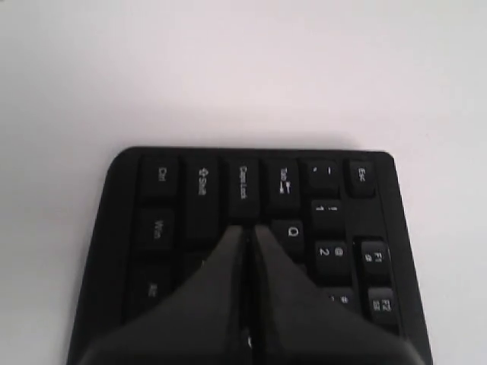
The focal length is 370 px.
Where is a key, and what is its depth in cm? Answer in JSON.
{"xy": [244, 197], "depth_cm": 16.9}
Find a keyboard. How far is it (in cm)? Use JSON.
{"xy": [330, 205], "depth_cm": 17.1}
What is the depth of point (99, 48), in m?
0.21
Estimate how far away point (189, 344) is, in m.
0.05
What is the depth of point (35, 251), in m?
0.17
